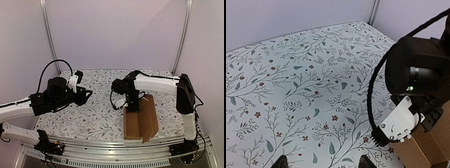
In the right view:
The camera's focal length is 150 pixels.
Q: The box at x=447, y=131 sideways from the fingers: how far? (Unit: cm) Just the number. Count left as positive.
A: -27.2
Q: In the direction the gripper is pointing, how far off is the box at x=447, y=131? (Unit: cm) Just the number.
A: 12.5
